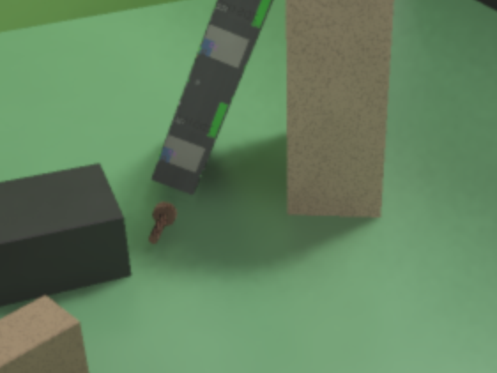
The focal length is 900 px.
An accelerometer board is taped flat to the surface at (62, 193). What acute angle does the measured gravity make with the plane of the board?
90°

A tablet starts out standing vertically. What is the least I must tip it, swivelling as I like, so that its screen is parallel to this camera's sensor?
32°

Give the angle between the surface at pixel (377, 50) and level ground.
90°

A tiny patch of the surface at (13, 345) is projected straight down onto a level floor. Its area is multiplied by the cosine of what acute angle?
1°

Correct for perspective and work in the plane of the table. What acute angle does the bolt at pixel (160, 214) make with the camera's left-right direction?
80°

